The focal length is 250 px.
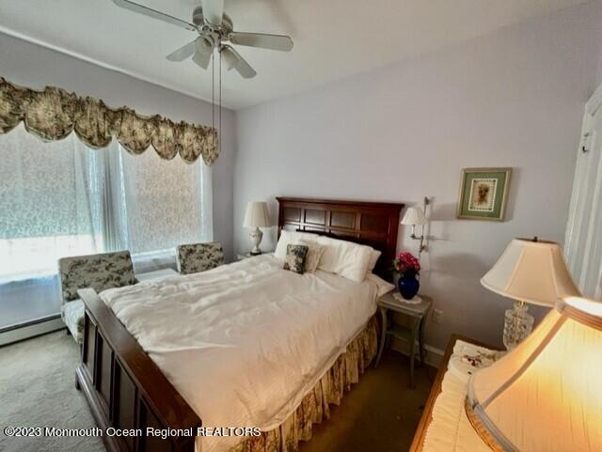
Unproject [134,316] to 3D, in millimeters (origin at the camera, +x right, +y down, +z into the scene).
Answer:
(-1044, 565, 1577)

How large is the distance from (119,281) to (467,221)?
348 centimetres

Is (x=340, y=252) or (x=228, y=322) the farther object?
(x=340, y=252)

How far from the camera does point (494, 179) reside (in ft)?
6.57

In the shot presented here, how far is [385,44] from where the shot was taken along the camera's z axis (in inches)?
85.2

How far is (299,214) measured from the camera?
327 centimetres

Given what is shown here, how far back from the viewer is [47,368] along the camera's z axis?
2148 millimetres

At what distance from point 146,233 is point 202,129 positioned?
5.26 feet

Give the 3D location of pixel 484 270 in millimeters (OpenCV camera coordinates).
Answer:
(1521, 366, 2086)

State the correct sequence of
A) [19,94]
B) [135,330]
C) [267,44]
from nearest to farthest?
[135,330]
[267,44]
[19,94]

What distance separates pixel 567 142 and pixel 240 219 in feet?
12.4

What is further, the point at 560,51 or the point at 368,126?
the point at 368,126

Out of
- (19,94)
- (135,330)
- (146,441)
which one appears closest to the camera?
(146,441)

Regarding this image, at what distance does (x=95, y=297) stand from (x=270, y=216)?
2242 mm

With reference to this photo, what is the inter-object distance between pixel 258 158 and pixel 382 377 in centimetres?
314

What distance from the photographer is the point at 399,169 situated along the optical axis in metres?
2.48

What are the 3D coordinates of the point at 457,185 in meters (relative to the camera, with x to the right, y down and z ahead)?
(1.35, -0.35, 2.17)

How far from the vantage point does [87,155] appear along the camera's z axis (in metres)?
2.71

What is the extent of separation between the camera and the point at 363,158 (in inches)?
107

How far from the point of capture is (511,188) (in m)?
1.95

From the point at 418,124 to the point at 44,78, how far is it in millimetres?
3550

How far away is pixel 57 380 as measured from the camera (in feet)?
6.67
